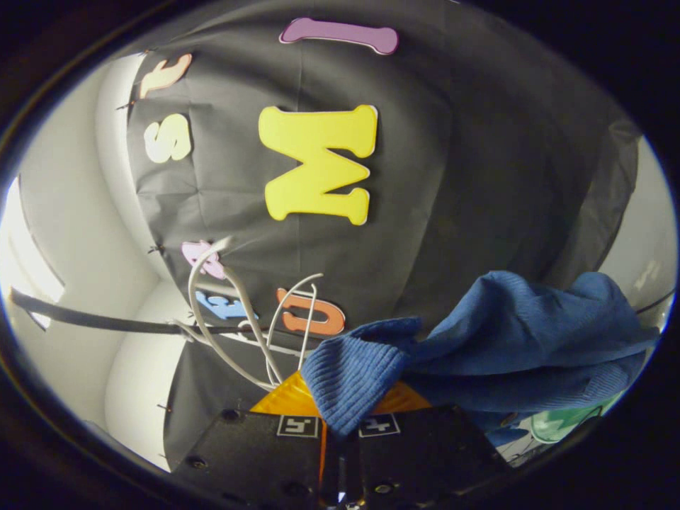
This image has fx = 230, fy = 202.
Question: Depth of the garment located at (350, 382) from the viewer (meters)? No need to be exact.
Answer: 0.09 meters

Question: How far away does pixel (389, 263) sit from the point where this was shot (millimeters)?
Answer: 630 millimeters

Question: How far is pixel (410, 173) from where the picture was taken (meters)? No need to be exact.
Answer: 0.48 meters

